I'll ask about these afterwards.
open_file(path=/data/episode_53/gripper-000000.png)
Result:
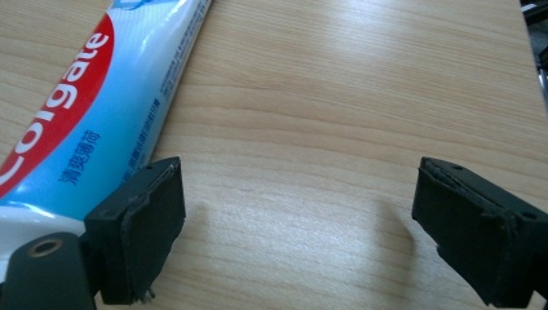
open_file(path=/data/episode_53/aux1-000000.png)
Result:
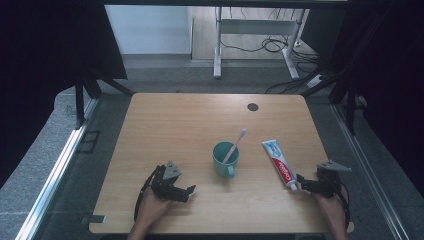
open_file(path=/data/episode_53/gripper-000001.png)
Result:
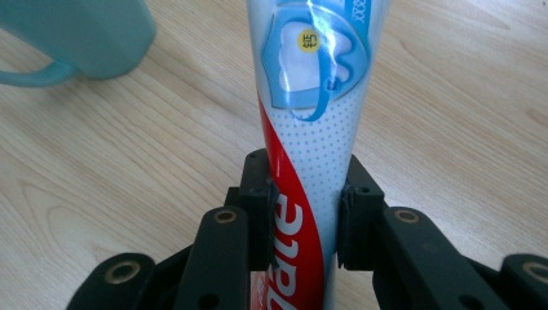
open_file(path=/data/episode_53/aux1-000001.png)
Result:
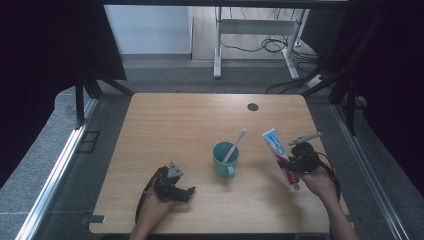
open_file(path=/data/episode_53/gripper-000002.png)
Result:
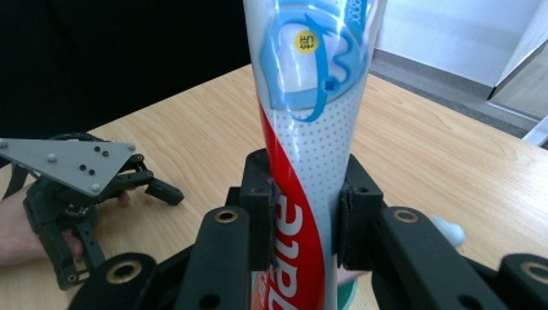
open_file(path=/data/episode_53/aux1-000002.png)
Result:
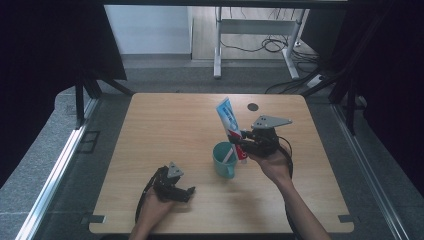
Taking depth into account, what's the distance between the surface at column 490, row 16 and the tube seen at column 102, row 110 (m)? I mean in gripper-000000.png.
Around 0.218 m, point to point.
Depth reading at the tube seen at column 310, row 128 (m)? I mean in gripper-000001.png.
Roughly 0.068 m from the viewpoint.
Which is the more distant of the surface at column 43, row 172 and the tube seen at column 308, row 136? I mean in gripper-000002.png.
The surface at column 43, row 172 is more distant.
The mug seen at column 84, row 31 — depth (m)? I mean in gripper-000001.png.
Approximately 0.161 m.
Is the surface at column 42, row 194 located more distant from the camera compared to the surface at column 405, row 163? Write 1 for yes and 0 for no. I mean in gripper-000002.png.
0
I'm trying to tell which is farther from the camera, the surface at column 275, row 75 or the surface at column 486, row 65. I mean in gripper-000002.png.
The more distant is the surface at column 486, row 65.
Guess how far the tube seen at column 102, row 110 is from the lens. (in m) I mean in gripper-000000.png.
About 0.095 m from the camera.
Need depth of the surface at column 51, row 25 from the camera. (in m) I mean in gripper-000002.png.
That's 0.962 m.
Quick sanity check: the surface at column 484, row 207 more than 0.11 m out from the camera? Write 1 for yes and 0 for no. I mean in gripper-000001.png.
1
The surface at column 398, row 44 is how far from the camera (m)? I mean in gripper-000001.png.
Roughly 0.199 m.
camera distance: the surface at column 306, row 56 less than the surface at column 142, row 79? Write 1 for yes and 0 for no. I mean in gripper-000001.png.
1
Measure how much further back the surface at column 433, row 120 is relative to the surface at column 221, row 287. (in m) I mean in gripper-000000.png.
The gap is 0.035 m.
